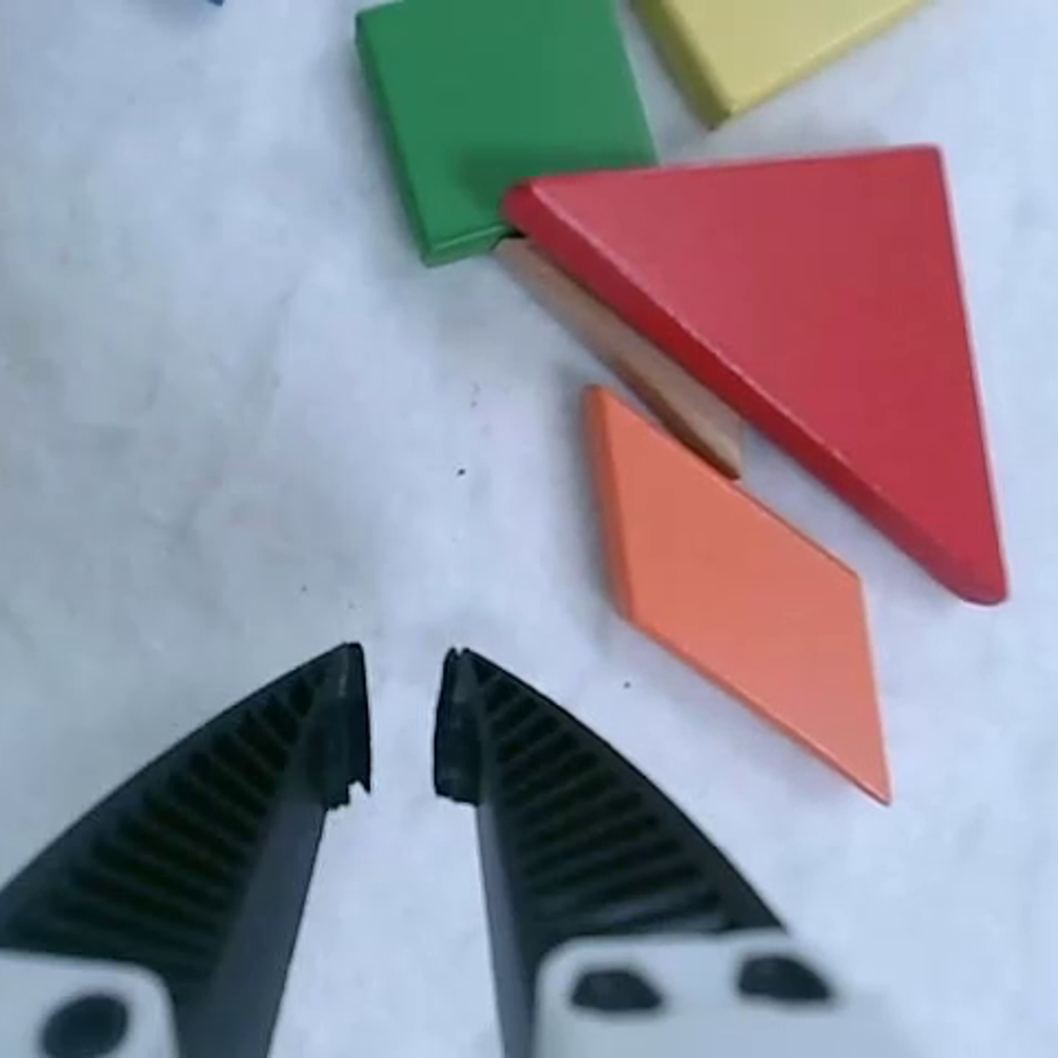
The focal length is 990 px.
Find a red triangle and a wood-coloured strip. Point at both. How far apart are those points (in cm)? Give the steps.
Red triangle: at (794, 307), depth ≈ 13.7 cm
Wood-coloured strip: at (620, 364), depth ≈ 14.4 cm
Difference across the image ≈ 2.3 cm
Depth difference = 14.4 − 13.7 = 0.7 cm
Straight-line distance = √(difference across the image² + depth difference²) = √(2.3² + 0.7²) = 2.4 cm
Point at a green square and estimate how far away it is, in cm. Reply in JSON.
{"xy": [503, 111], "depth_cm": 13.7}
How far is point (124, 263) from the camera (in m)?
0.143
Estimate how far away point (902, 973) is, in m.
0.156
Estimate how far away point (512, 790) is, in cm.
10.1
